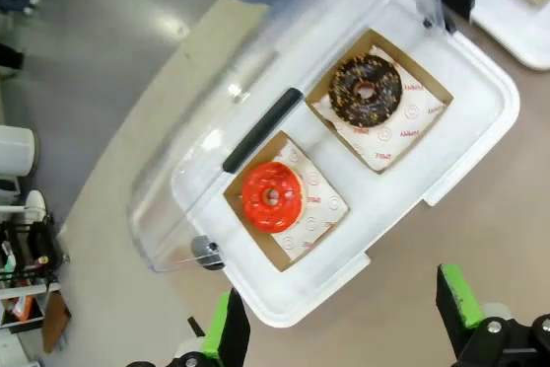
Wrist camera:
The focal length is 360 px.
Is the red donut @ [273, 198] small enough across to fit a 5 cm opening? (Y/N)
N.
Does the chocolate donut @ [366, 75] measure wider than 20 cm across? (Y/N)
N.
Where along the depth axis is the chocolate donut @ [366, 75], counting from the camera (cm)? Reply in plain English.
Roughly 42.7 cm from the viewpoint.
